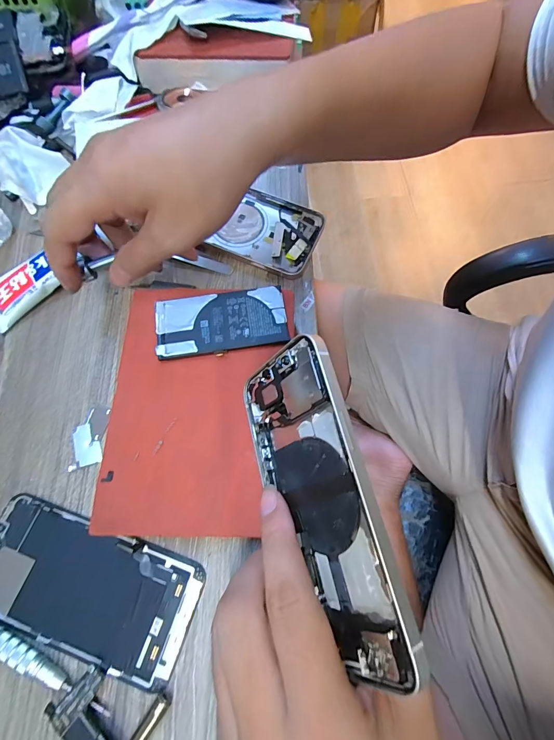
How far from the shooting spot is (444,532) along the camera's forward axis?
47.9cm

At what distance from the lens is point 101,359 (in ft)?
0.896

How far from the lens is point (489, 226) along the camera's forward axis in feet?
3.607

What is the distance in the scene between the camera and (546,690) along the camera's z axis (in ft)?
0.959

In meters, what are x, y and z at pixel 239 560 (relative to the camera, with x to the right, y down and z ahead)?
(-0.024, 0.122, 0.223)

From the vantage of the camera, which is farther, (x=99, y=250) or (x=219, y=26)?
(x=219, y=26)

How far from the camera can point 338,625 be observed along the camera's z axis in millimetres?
152

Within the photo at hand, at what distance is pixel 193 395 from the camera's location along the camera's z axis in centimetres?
22.1

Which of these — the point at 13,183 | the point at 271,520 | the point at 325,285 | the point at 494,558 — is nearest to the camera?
the point at 271,520

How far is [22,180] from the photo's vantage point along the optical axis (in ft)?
1.091

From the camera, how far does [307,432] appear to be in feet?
0.575

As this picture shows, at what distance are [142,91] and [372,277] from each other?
933 mm

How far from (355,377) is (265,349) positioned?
0.272 metres

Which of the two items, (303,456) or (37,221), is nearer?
(303,456)

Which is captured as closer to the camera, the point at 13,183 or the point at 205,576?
the point at 205,576

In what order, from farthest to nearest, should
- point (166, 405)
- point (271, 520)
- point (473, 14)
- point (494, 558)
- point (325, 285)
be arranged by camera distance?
point (325, 285), point (494, 558), point (473, 14), point (166, 405), point (271, 520)

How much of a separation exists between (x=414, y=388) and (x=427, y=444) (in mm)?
71

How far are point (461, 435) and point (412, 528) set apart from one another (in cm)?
16.3

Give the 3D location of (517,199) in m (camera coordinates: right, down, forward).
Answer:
(0.733, -0.518, 1.055)

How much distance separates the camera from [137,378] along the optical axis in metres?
0.222

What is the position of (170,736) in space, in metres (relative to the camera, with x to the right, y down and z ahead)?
(-0.058, 0.200, 0.189)

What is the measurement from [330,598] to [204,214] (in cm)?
21.4
